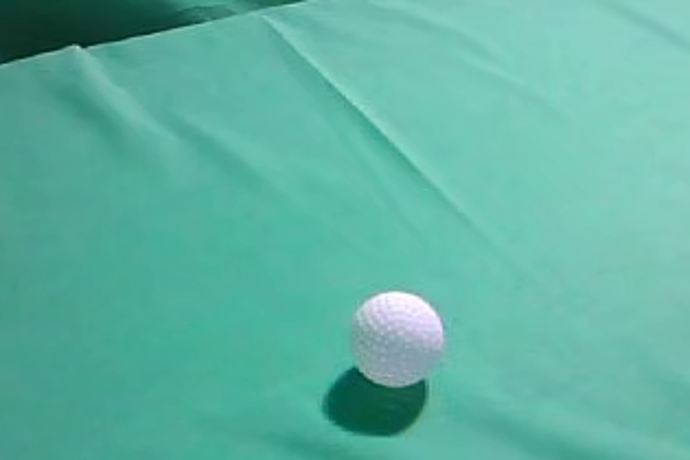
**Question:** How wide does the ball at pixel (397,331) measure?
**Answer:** About 37 mm

